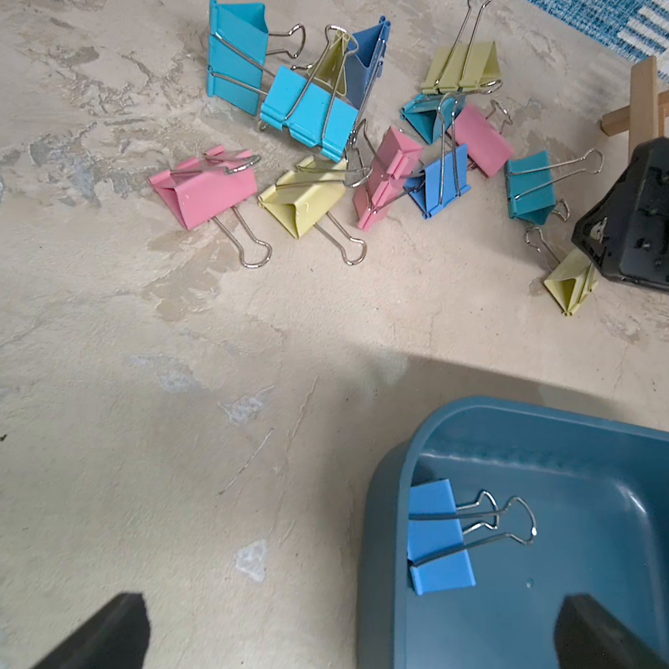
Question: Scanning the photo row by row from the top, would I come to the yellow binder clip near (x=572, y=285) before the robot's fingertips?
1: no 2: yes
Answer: 2

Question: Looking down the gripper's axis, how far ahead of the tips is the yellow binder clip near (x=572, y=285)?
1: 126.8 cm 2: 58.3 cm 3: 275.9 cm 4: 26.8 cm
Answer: 4

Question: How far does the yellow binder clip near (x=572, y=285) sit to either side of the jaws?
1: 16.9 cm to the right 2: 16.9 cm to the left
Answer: 1

